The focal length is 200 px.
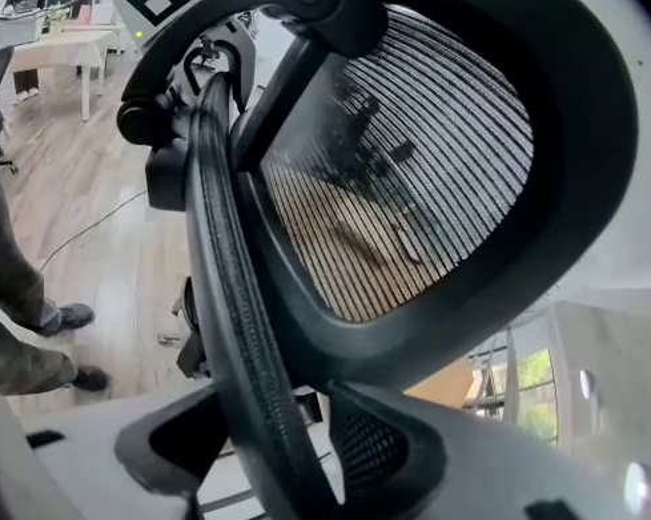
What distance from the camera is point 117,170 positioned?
0.936m

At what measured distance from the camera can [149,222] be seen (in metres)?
0.971

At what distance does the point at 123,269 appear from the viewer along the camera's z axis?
750 millimetres

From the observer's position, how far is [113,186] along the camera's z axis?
87.6cm

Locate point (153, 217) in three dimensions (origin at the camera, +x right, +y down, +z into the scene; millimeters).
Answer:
(-1084, -311, 1005)

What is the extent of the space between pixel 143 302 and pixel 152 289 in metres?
0.091

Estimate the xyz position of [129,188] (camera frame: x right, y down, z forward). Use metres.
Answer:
(-1.299, -0.548, 0.959)

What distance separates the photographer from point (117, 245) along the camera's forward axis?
774 millimetres

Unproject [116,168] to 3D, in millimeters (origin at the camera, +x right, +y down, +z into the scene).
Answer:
(-1464, -741, 935)

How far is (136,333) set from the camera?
681 mm

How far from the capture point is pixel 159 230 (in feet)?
3.273

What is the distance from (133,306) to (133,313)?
0.036m

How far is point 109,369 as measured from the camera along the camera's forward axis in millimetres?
508

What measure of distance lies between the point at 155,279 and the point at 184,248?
290mm

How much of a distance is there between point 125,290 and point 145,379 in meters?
0.480

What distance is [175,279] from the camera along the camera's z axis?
37.46 inches
